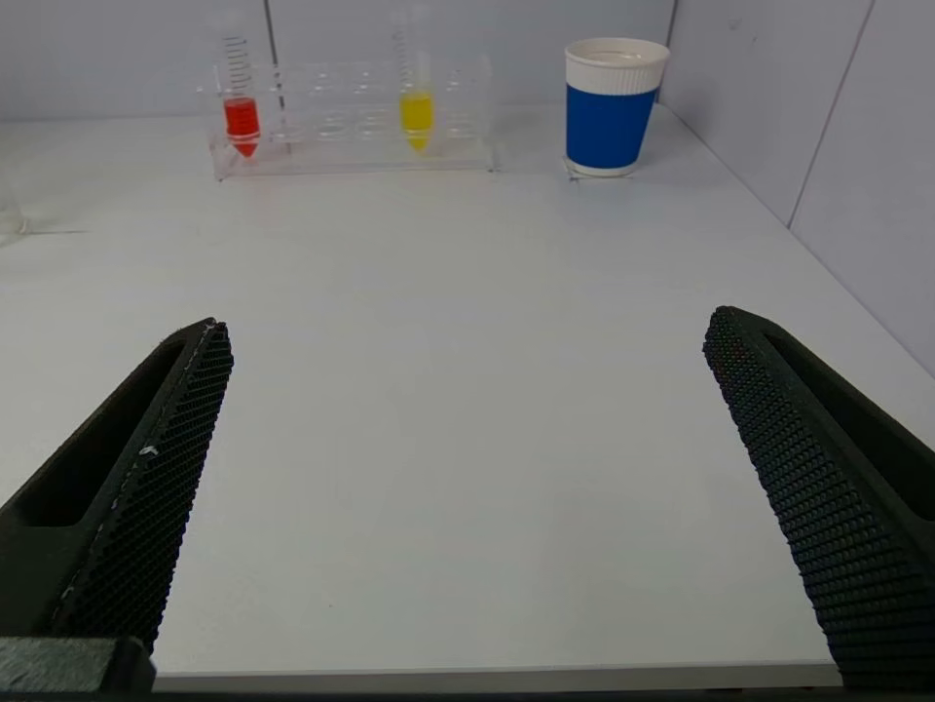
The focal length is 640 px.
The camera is 21.3 cm above the work surface.
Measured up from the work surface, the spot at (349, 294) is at 0.0 cm.
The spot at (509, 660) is 0.0 cm above the work surface.
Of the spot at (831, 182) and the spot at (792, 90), the spot at (792, 90) is higher.
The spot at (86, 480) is 14.6 cm above the work surface.
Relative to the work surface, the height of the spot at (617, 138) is 3.3 cm.
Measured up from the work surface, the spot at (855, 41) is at 12.0 cm.
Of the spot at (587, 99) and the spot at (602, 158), the spot at (587, 99) is higher.
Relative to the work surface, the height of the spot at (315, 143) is 1.8 cm.
